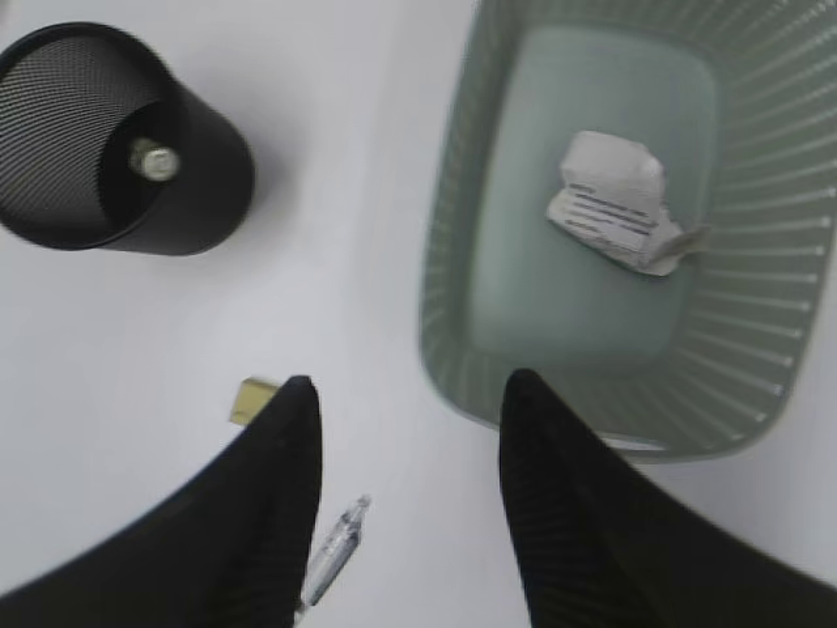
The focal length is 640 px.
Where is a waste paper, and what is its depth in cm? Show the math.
Pixel: (615, 202)
Edges: (561, 163), (697, 244)
Apparent size = √((697 - 561)² + (244 - 163)²) = 158 px
Real size ≈ 7.4 cm
Distance from the camera = focal length · real size / apparent size = 640 · 7.4 / 158 = 30.0 cm
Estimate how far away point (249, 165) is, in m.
0.320
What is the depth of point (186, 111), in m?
0.242
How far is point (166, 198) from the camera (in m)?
0.239
